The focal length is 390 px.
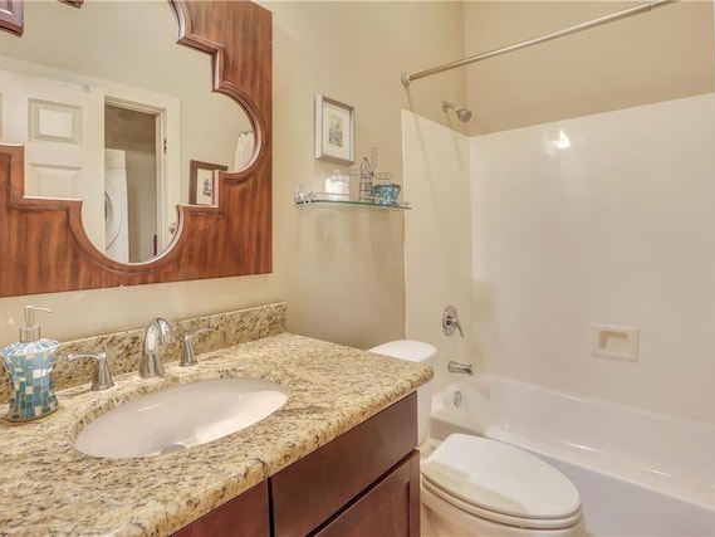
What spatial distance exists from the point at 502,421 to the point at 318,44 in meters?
2.06

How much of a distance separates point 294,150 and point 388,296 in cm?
75

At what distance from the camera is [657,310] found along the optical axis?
1885 mm

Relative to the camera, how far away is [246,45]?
43.9 inches

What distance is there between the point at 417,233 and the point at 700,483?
1.54 m

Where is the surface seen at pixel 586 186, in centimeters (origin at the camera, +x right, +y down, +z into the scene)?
(115, -41, 203)

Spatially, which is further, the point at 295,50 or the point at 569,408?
the point at 569,408

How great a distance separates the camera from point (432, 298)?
201 cm

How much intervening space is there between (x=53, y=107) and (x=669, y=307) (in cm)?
237

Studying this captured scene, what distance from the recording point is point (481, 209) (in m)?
2.36

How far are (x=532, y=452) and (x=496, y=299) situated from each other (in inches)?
36.5

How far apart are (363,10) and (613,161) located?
1.37 meters

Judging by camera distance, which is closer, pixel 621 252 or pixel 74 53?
pixel 74 53

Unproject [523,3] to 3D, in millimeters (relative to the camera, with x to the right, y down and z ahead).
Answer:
(894, -1437, 2167)

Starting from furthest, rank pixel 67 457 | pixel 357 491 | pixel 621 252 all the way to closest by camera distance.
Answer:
pixel 621 252, pixel 357 491, pixel 67 457

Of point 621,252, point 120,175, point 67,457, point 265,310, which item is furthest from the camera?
point 621,252

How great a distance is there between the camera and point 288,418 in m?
0.63

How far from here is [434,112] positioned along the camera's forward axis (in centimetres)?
203

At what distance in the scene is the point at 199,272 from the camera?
1014 millimetres

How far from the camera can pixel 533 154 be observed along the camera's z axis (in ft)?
7.10

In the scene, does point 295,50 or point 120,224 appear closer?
point 120,224

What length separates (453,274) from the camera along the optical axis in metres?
2.19

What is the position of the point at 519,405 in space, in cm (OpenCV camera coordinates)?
(88, 75, 219)
